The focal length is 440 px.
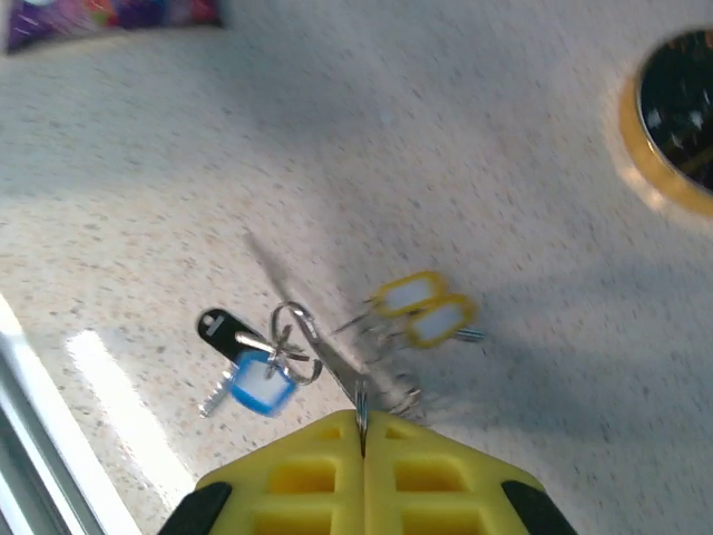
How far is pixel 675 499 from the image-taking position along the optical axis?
0.840ft

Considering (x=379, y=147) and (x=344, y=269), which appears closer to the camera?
(x=344, y=269)

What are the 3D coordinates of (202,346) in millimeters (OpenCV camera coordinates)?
(-98, 46, 272)

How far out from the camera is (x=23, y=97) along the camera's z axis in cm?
31.8

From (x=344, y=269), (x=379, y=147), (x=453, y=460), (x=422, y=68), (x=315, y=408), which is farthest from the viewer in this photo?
(x=422, y=68)

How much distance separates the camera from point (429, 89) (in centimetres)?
33.0

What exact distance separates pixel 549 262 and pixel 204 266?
0.759ft

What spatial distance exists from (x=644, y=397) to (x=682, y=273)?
0.091m

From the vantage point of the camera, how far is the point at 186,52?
33.3cm

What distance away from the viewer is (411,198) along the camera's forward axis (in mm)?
305

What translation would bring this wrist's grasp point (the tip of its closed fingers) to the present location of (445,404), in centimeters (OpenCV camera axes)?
(5.2, 4.6, 17.4)

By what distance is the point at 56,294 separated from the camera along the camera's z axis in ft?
0.914

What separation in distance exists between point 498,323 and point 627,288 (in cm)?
9.4

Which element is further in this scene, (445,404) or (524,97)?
(524,97)

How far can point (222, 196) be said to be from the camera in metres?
0.301

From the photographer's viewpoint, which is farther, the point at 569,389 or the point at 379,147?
the point at 379,147

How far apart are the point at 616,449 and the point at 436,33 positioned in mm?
323

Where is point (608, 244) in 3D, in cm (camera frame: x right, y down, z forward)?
(17.4, -1.9, 30.0)

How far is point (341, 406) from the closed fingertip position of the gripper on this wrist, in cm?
17.9

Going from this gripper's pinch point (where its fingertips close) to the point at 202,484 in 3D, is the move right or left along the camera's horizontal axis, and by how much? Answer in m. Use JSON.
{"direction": "left", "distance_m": 0.024}

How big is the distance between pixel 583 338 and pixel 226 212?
0.823 ft

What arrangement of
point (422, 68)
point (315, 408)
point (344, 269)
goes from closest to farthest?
point (315, 408), point (344, 269), point (422, 68)

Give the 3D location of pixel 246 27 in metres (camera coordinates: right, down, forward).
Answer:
(-0.088, -0.193, 0.342)

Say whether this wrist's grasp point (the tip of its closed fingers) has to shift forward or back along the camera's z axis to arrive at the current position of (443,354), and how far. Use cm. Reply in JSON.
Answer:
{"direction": "forward", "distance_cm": 18.3}

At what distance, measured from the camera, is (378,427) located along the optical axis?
82 mm

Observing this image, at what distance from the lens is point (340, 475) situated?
66 mm
